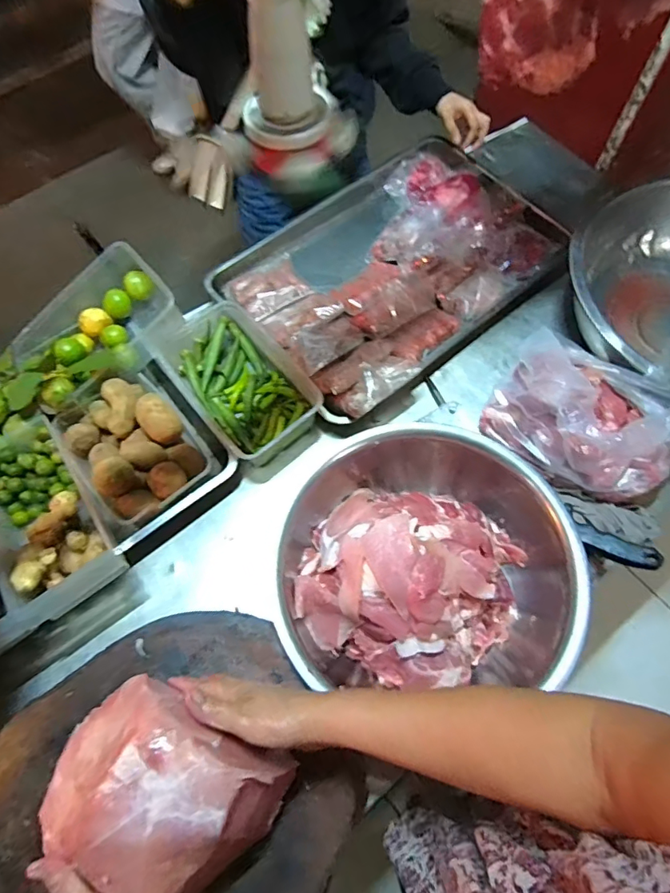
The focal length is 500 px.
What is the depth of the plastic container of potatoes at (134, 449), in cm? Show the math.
Endpoints: (86, 385), (170, 505)
Actual size ≈ 21.6 cm
Size in the image = √((170 - 86)² + (505 - 385)²) = 146 px
Distance = focal length · actual size / size in the image = 500 · 21.6 / 146 = 74.0 cm
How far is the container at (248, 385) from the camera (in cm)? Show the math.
Endpoints: (188, 320), (292, 443)
Actual size ≈ 26.1 cm
Size in the image = √((292 - 188)² + (443 - 320)²) = 161 px
Distance = focal length · actual size / size in the image = 500 · 26.1 / 161 = 81.1 cm
